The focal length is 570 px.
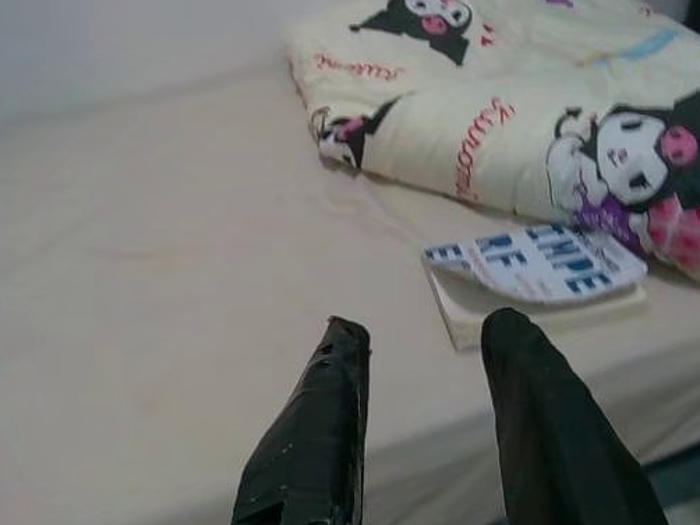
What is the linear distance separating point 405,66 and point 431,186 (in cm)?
28.3

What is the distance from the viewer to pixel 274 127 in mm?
909

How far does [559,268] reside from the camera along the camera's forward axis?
1.893ft

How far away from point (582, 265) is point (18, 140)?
934 mm

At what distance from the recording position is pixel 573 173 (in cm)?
58.6

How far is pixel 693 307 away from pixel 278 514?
1.935ft

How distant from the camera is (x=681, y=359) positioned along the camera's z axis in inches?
20.65

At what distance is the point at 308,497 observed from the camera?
2.41 inches

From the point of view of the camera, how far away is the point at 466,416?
0.504 metres

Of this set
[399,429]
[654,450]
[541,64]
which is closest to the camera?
[399,429]

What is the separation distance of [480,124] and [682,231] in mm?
246

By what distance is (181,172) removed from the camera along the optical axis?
0.853 m

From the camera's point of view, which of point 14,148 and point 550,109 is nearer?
point 550,109

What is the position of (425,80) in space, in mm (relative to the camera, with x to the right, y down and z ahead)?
(115, -275, 868)

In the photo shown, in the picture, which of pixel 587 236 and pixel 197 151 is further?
pixel 197 151

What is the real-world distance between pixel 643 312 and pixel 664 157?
0.150 m

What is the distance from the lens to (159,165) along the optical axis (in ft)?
2.874

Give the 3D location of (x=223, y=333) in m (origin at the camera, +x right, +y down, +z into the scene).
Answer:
(-0.133, 0.074, 0.599)

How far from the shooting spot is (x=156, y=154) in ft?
2.951

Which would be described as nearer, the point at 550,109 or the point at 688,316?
the point at 688,316

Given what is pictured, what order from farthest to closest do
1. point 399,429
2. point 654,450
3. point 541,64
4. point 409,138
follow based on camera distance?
point 541,64 → point 409,138 → point 654,450 → point 399,429

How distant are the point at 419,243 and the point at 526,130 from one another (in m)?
0.172

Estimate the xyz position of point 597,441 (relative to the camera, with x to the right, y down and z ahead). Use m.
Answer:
(0.030, 0.022, 0.068)
